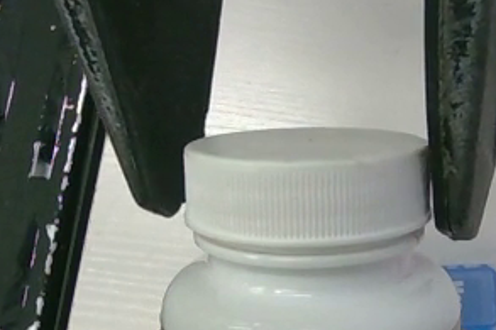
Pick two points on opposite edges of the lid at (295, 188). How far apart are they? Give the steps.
Real size ≈ 3.6 cm
Edges: (187, 192), (428, 185)
Apparent size = √((428 − 187)² + (192 − 185)²) = 241 px
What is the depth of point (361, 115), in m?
0.324
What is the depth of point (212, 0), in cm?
13.0
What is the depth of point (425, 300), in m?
0.099
